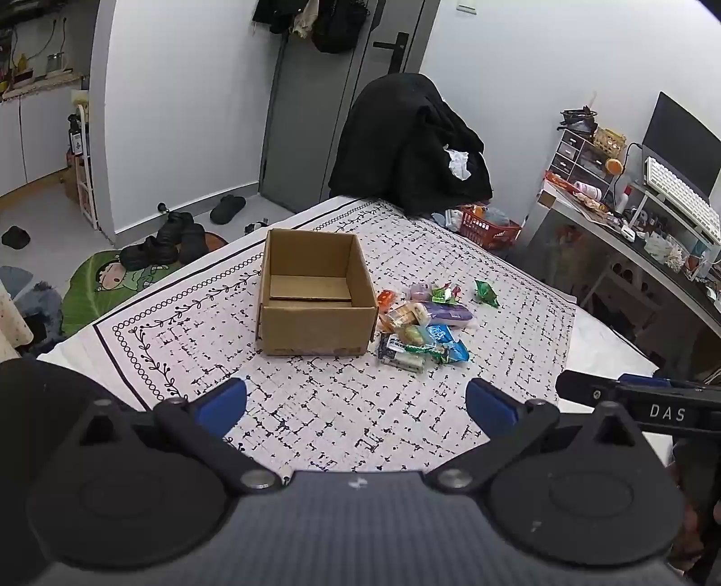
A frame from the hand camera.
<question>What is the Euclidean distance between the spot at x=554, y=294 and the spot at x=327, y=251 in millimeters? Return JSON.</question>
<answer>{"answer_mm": 578}</answer>
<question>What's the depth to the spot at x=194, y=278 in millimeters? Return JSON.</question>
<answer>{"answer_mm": 535}</answer>
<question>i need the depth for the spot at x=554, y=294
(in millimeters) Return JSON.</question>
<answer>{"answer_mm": 740}</answer>
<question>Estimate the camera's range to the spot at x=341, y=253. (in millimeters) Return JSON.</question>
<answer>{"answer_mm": 579}</answer>
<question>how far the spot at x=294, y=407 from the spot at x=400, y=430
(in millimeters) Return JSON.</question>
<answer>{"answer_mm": 137}</answer>
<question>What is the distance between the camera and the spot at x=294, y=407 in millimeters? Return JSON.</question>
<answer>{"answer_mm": 403}</answer>
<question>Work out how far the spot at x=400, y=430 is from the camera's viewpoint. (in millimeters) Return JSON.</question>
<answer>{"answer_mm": 397}</answer>
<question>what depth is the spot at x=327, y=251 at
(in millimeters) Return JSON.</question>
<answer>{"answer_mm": 575}</answer>
